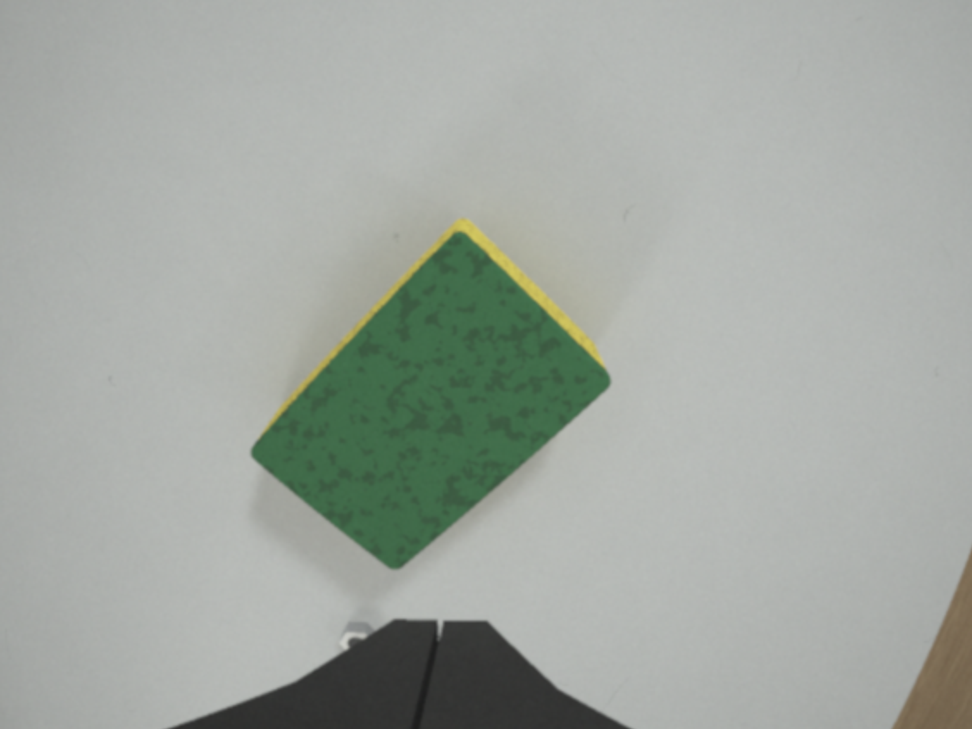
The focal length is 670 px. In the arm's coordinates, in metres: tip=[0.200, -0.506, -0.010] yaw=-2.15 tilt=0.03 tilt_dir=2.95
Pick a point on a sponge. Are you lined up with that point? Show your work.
Sponge: at (431, 398)
Where the gripper would land: (460, 403)
Error right in the picture ≈ -0.008 m
Error up in the picture ≈ 0.001 m
Picture right, in the arm's axes = (cos(yaw), sin(yaw)) = (cos(-2.15), sin(-2.15)) = (-0.547, -0.837)
Picture up, in the arm's axes = (-sin(yaw), cos(yaw)) = (0.837, -0.547)
Move = error right · picture right + error up · picture up = -0.008 · (-0.547, -0.837) + 0.001 · (0.837, -0.547) = (0.005, 0.006) m
Target = tip + move = (0.200, -0.506) + (0.005, 0.006) = (0.205, -0.500) m
Length of the move = √(0.005² + 0.006²) = 0.008 m
Lined up (within 0.02 m)? 0.008 < 0.02, so yes
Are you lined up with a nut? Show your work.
Nut: at (354, 633)
Where the gripper would land: (460, 403)
Error right in the picture ≈ -0.046 m
Error up in the picture ≈ -0.110 m
Picture right, in the arm's axes = (cos(yaw), sin(yaw)) = (cos(-2.15), sin(-2.15)) = (-0.547, -0.837)
Picture up, in the arm's axes = (-sin(yaw), cos(yaw)) = (0.837, -0.547)
Move = error right · picture right + error up · picture up = -0.046 · (-0.547, -0.837) + (-0.110) · (0.837, -0.547) = (-0.067, 0.099) m
Target = tip + move = (0.200, -0.506) + (-0.067, 0.099) = (0.133, -0.407) m
Length of the move = √((-0.067)² + 0.099²) = 0.120 m
Lined up (within 0.02 m)? 0.120 ≥ 0.02, so no
